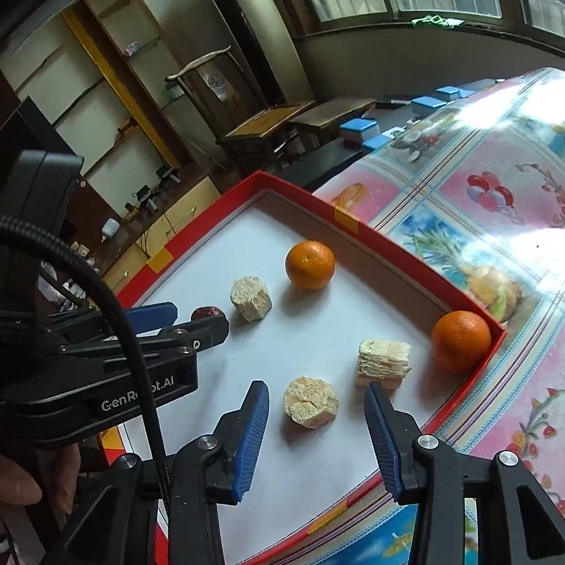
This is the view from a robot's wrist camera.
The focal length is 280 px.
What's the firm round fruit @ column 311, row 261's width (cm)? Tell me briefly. 3.3 cm or so.
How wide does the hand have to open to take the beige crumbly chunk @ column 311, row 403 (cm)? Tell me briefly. Just about 3.1 cm.
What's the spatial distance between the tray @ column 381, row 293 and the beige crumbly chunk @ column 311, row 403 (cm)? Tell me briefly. 8.7 cm
